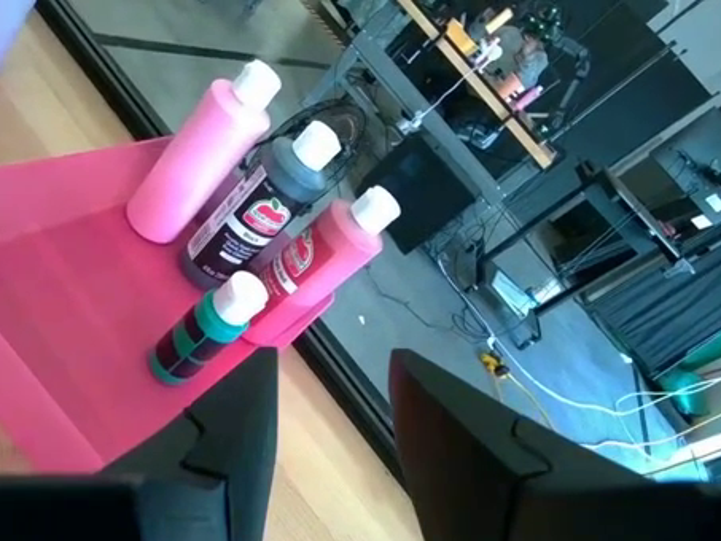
What left/right and up/down correction puts the tall pink bottle at 226,124 dead ahead of the jaws (m)?
left 0.055; up 0.032
The pink tray at 43,295 on the left side of the tool?
Yes
